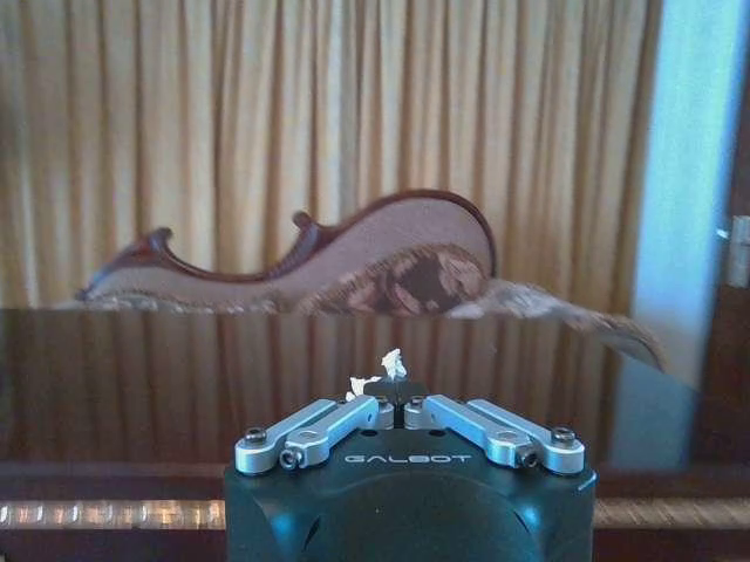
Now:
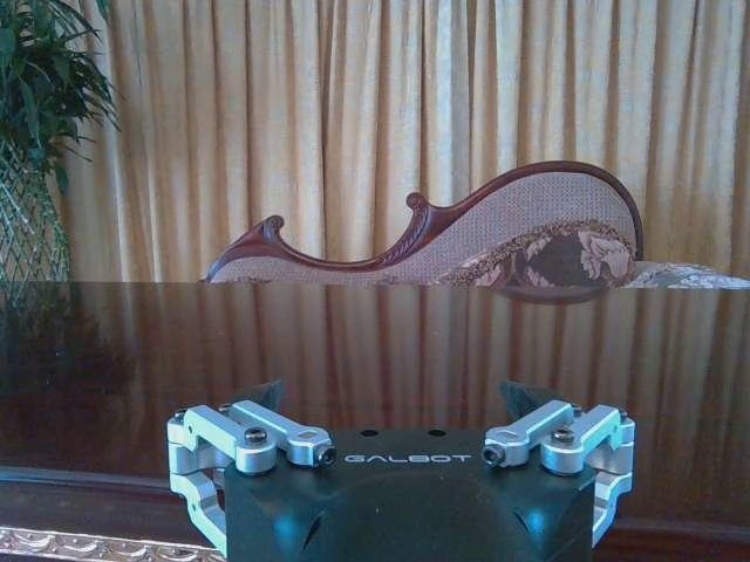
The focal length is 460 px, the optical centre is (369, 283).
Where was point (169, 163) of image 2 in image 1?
[48, 164]
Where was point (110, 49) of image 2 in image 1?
out of view
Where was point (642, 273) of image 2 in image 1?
[490, 291]
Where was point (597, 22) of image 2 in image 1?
[467, 67]
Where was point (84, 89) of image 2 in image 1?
out of view
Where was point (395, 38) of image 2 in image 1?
[289, 61]
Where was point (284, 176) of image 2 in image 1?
[175, 185]
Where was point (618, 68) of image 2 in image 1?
[485, 108]
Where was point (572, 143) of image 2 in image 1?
[446, 170]
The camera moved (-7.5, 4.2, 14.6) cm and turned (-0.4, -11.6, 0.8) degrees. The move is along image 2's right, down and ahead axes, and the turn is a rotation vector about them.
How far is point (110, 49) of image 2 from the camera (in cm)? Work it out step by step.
In image 1: out of view, so can't triangulate
Depth ≈ 233.8 cm
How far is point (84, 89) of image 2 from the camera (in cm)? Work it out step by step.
In image 1: out of view, so can't triangulate
Depth ≈ 200.2 cm
